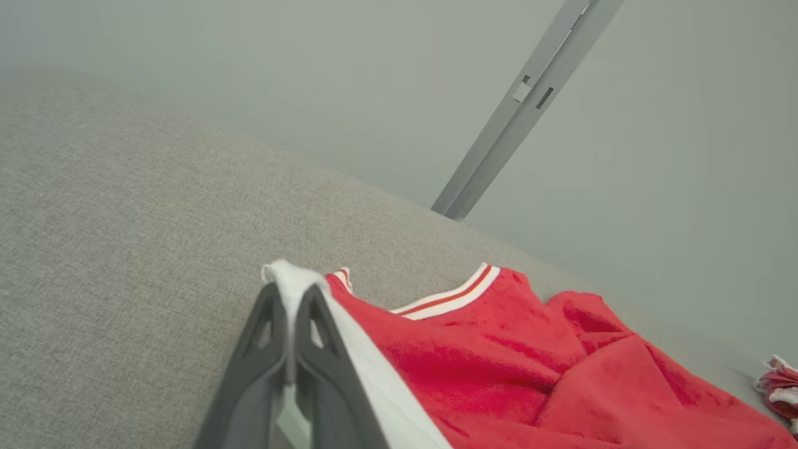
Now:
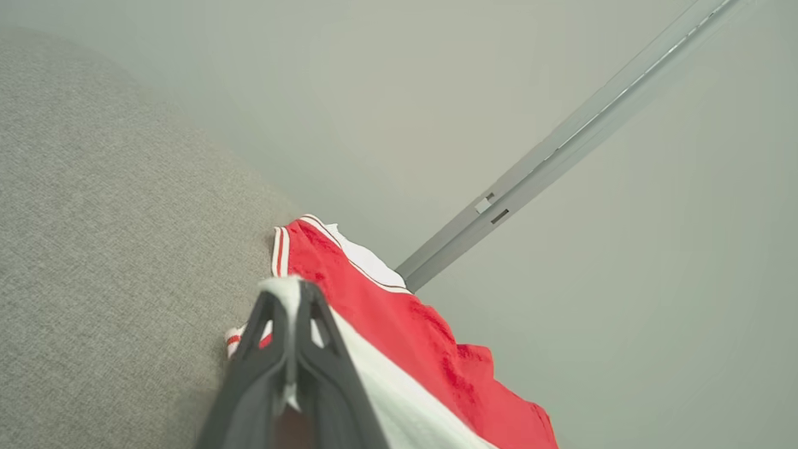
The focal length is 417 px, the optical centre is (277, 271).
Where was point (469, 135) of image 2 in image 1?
[482, 17]
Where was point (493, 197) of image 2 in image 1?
[530, 79]
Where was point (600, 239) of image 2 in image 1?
[674, 86]
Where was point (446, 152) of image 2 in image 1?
[461, 46]
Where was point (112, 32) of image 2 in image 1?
[87, 45]
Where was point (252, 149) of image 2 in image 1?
[255, 113]
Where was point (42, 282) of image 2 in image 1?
[8, 310]
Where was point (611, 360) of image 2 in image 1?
[723, 223]
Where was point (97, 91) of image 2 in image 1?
[57, 105]
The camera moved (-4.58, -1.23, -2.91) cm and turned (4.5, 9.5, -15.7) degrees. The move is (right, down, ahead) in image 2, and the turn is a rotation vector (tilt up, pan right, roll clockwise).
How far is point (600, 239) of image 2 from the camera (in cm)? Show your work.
Match in image 1: (674, 86)
Lens distortion: too large to triangulate
Depth ≈ 74.7 cm
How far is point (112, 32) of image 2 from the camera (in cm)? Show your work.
Match in image 1: (87, 45)
Lens distortion: small
Without the rotation = (87, 45) rotated by (-4.5, -9.5, 15.7) degrees = (77, 16)
Shift in x = 77 - 112 = -35 px
Pixels from centre = 77 - 277 = -200 px
Depth = (focal length * move right - pixels from centre * move ahead) / shift = (417 * (-4.58) - (-200) * (-2.91)) / (-35) = (-1909.86 - 582) / (-35) = -2491.86 / (-35) = 71.2 cm
